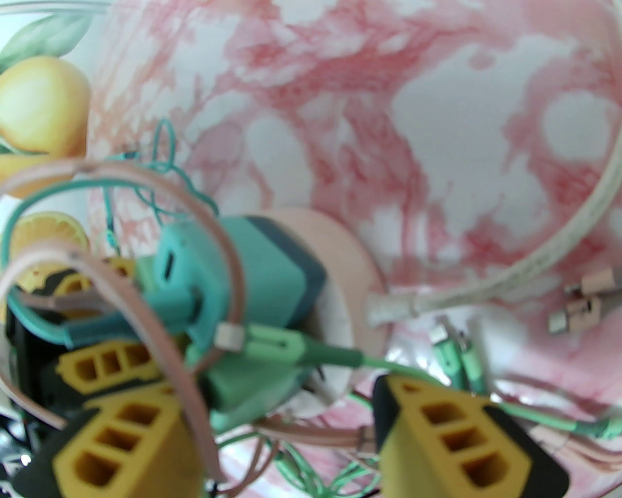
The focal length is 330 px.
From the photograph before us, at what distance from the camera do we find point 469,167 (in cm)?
10.0

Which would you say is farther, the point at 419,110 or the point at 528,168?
the point at 419,110

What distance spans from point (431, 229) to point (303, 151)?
7.0cm

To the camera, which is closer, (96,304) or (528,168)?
(528,168)

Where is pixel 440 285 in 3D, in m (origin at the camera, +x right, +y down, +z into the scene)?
(0.057, 0.019, 0.114)

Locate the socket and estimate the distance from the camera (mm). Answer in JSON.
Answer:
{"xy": [340, 262], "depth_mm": 121}

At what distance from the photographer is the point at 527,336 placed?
89 millimetres

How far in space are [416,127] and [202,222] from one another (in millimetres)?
84

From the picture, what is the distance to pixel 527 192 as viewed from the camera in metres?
0.09

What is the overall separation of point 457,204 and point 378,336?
0.06 meters

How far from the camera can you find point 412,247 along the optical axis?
120 millimetres

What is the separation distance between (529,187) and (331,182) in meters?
0.08

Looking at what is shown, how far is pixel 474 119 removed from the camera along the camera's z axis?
0.09 m

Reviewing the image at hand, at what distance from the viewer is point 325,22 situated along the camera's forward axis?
5.01 inches

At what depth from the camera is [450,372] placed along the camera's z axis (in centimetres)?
10.8

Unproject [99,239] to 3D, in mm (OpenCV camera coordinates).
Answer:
(-313, 4, 459)

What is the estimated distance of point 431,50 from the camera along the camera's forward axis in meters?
0.10

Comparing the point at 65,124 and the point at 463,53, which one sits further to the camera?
the point at 65,124
